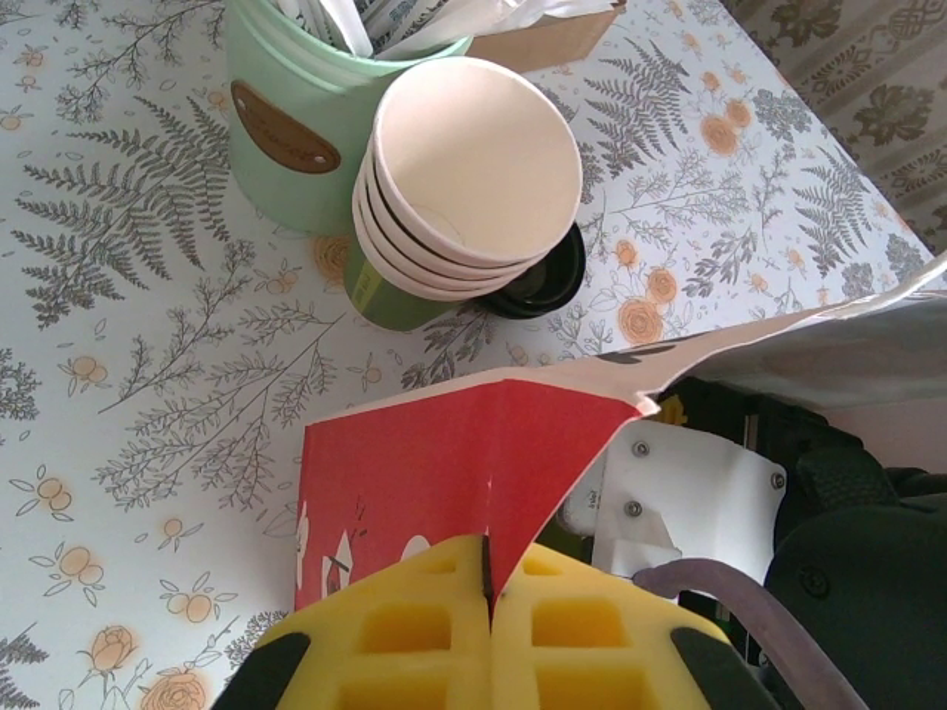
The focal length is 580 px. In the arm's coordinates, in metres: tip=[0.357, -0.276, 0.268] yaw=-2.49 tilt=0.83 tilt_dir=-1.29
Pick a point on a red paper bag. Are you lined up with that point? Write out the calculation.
Red paper bag: pixel (431, 474)
Where the gripper would land if lowered vertically: (320, 546)
Error right in the picture ~ -0.004 m
Error up in the picture ~ 0.017 m
Picture right, in the arm's axes = (cos(yaw), sin(yaw)) = (cos(-2.49), sin(-2.49)) = (-0.795, -0.606)
Picture up, in the arm's axes = (-sin(yaw), cos(yaw)) = (0.606, -0.795)
Move = error right * picture right + error up * picture up = -0.004 * (-0.795, -0.606) + 0.017 * (0.606, -0.795) = (0.013, -0.011) m
New position = tip + move = (0.357, -0.276) + (0.013, -0.011) = (0.370, -0.287) m
Length of the move = sqrt(0.013**2 + (-0.011)**2) = 0.017 m
Lined up (within 0.02 m)? 0.017 < 0.02, so yes
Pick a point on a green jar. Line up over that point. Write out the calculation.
Green jar: pixel (289, 133)
Where the gripper would land if lowered vertically: (320, 546)
Error right in the picture ~ -0.039 m
Error up in the picture ~ 0.183 m
Picture right, in the arm's axes = (cos(yaw), sin(yaw)) = (cos(-2.49), sin(-2.49)) = (-0.795, -0.606)
Picture up, in the arm's axes = (-sin(yaw), cos(yaw)) = (0.606, -0.795)
Move = error right * picture right + error up * picture up = -0.039 * (-0.795, -0.606) + 0.183 * (0.606, -0.795) = (0.142, -0.122) m
New position = tip + move = (0.357, -0.276) + (0.142, -0.122) = (0.499, -0.398) m
Length of the move = sqrt(0.142**2 + (-0.122)**2) = 0.187 m
Lined up before the move (within 0.02 m)? 0.187 >= 0.02, so no
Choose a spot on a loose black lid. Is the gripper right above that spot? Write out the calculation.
Loose black lid: pixel (551, 283)
Where the gripper would land if lowered vertically: (320, 546)
Error right in the picture ~ 0.135 m
Error up in the picture ~ 0.166 m
Picture right, in the arm's axes = (cos(yaw), sin(yaw)) = (cos(-2.49), sin(-2.49)) = (-0.795, -0.606)
Picture up, in the arm's axes = (-sin(yaw), cos(yaw)) = (0.606, -0.795)
Move = error right * picture right + error up * picture up = 0.135 * (-0.795, -0.606) + 0.166 * (0.606, -0.795) = (-0.007, -0.214) m
New position = tip + move = (0.357, -0.276) + (-0.007, -0.214) = (0.350, -0.490) m
Length of the move = sqrt((-0.007)**2 + (-0.214)**2) = 0.214 m
Lined up (within 0.02 m)? 0.214 >= 0.02, so no
